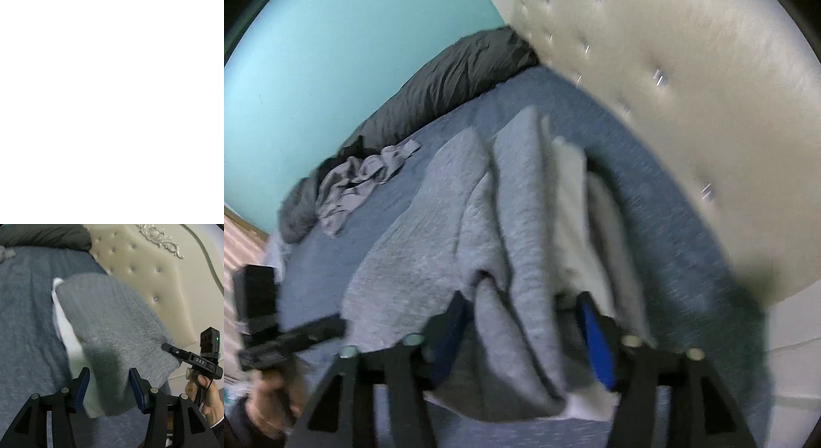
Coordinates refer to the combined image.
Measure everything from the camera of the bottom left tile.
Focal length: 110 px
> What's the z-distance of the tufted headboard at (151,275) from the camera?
~40.4 cm
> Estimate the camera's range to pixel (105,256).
~53.3 cm
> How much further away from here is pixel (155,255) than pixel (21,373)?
~18.7 cm
